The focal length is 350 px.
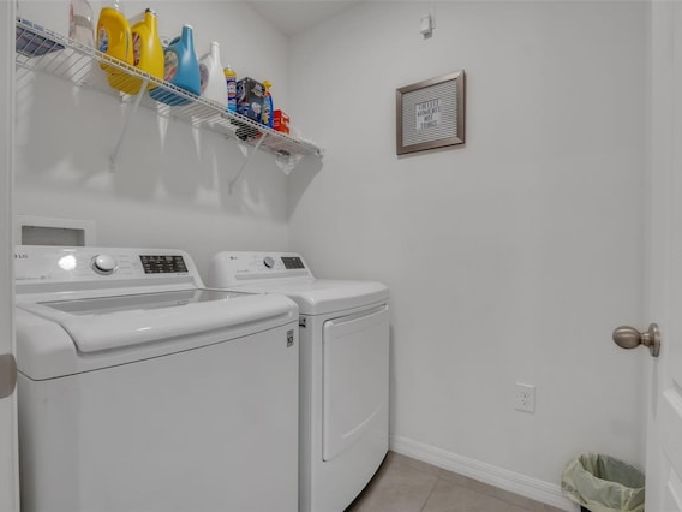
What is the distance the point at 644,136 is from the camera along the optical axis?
1370 millimetres

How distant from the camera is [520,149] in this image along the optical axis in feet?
5.38

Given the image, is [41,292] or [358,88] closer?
[41,292]

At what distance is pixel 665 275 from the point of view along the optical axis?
656mm

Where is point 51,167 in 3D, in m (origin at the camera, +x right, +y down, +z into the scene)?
(-1.09, -0.33, 1.33)

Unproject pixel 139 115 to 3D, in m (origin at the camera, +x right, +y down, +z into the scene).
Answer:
(-0.92, -0.64, 1.61)

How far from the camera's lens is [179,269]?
1514mm

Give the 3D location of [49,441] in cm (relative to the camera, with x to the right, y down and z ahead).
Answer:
(-54, 35, 66)

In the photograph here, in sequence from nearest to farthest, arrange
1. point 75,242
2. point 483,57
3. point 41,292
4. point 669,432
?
point 669,432 < point 41,292 < point 75,242 < point 483,57

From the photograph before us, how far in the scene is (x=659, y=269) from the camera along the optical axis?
2.27ft

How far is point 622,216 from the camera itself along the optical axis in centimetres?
142

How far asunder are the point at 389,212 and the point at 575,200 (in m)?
0.89

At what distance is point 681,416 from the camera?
56 centimetres

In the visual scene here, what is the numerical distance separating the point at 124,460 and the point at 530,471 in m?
1.68

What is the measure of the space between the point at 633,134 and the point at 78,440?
6.60 feet

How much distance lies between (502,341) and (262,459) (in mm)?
1199

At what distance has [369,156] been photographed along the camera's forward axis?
6.82 ft

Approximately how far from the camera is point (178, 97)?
4.91 ft

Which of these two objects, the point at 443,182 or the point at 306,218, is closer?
the point at 443,182

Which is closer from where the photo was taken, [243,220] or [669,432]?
[669,432]

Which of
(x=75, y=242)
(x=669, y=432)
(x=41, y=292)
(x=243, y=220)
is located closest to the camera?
(x=669, y=432)

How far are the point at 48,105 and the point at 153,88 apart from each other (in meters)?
0.37

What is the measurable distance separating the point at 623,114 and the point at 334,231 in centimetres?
149
